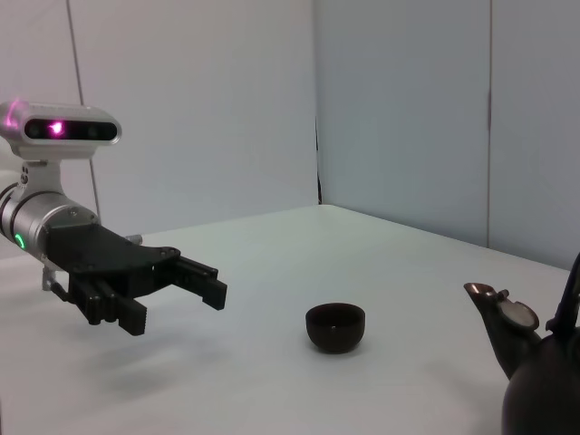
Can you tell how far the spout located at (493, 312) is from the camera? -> Approx. 324 millimetres
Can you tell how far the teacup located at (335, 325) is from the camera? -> Approx. 477 millimetres
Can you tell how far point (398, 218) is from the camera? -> Approx. 882 millimetres
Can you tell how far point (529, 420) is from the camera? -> Approx. 262 millimetres
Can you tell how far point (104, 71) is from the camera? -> Approx. 820 millimetres
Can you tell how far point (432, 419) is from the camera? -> Approx. 366 millimetres
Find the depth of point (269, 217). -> Approx. 971 millimetres
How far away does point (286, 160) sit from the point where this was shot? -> Approx. 1004 millimetres
